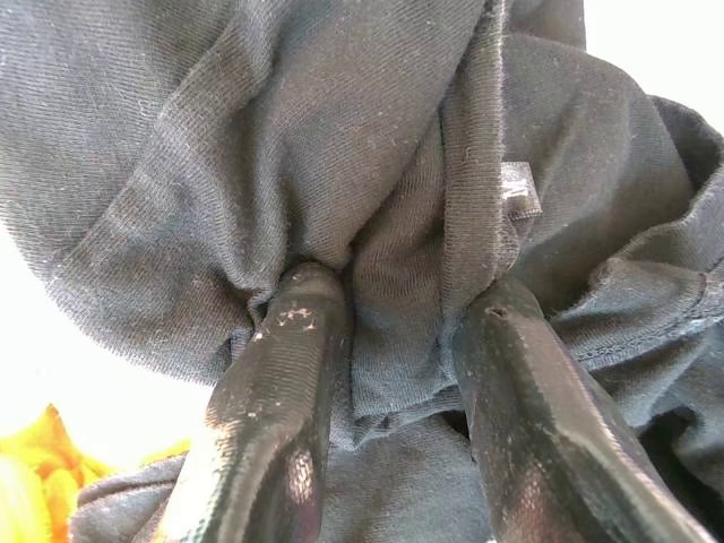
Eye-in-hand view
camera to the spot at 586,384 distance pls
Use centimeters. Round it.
It's 6 centimeters away.
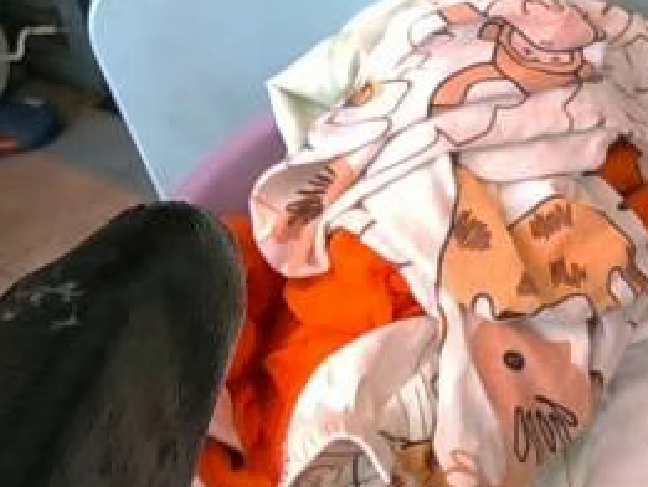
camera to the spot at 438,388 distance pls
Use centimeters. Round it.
It's 34 centimeters away.
